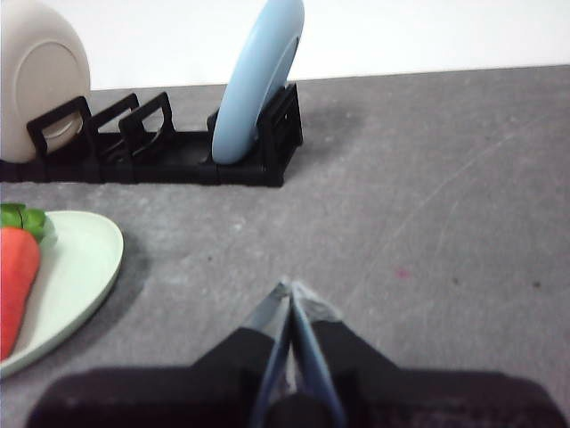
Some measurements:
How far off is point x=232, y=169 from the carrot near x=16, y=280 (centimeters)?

21.7

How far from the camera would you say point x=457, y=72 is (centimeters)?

68.5

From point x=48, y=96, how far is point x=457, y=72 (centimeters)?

61.6

